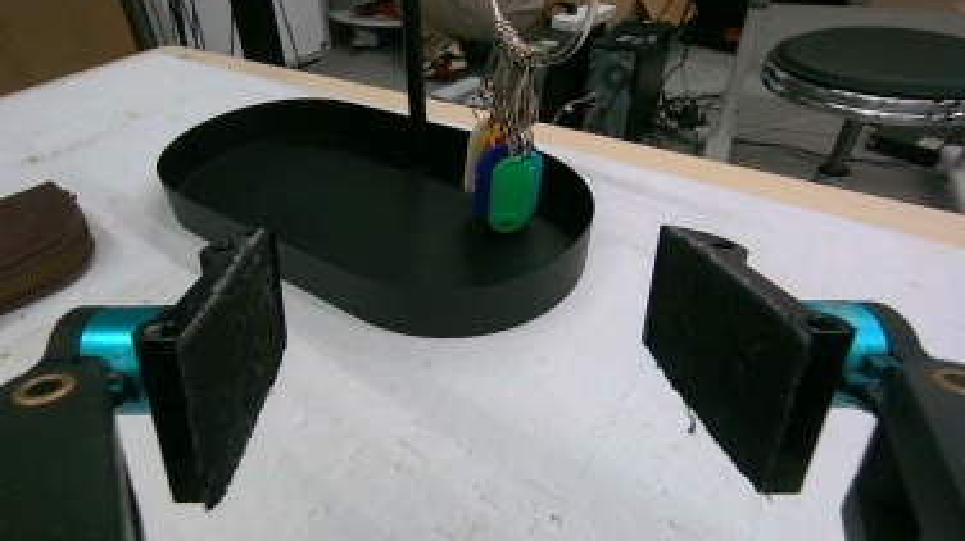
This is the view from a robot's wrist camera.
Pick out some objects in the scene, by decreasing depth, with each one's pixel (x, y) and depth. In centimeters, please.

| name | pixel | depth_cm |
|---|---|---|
| black computer tower | [560, 93] | 161.6 |
| black computer tower | [627, 62] | 156.8 |
| black round stool | [863, 75] | 79.6 |
| black oval tray | [368, 211] | 35.6 |
| green key tag | [512, 188] | 28.7 |
| blue key tag | [491, 157] | 28.1 |

